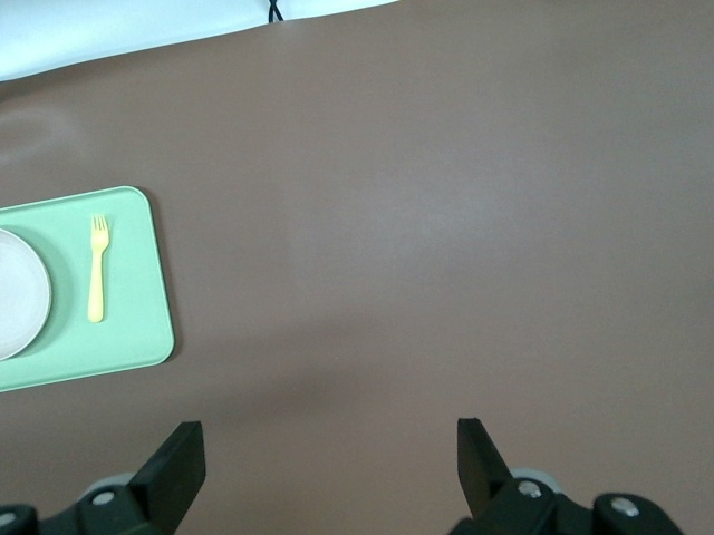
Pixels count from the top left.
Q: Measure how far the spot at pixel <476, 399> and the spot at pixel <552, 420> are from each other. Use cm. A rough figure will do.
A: 12
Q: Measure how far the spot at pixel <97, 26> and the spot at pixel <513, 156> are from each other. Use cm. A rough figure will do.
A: 62
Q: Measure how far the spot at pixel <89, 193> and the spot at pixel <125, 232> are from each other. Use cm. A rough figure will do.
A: 8
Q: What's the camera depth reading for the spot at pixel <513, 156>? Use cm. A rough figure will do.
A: 62
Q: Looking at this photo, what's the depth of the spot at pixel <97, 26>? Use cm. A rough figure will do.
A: 61
